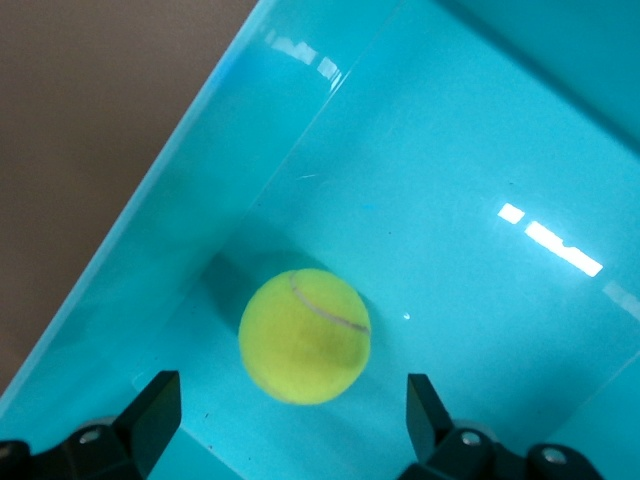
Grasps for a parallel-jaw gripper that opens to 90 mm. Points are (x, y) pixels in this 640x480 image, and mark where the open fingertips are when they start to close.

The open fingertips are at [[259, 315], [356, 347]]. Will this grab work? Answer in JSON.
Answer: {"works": false, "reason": "too_narrow"}

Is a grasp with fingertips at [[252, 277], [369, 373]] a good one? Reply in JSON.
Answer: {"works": true}

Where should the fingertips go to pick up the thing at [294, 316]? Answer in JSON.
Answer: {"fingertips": [[237, 293], [383, 359]]}

